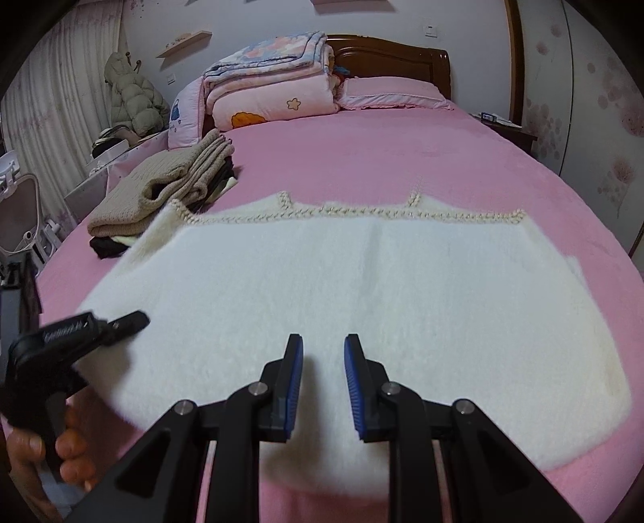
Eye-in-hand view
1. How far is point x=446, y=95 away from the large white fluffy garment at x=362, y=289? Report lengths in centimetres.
Approx. 170.4 cm.
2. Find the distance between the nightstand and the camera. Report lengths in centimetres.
Approx. 95.8 cm.
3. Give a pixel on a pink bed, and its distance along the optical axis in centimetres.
x=362, y=153, 51.0 cm
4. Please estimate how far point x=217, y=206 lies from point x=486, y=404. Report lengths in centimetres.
Approx. 46.0 cm.
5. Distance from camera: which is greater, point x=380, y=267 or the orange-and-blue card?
Not in the image.
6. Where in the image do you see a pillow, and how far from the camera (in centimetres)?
x=394, y=94, 99.2 cm
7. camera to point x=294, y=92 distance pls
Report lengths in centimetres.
Approx. 88.2 cm.
